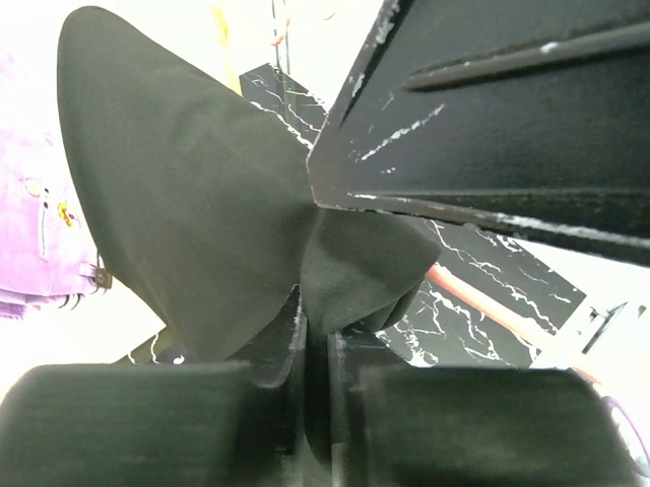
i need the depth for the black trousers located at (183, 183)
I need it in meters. approx. 0.174 m
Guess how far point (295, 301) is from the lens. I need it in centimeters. approx. 12.7 cm
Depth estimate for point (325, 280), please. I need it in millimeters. approx. 123 mm
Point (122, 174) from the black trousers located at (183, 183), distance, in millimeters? approx. 41 mm
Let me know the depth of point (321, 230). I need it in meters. approx. 0.139 m
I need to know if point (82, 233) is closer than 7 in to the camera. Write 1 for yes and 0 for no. 0
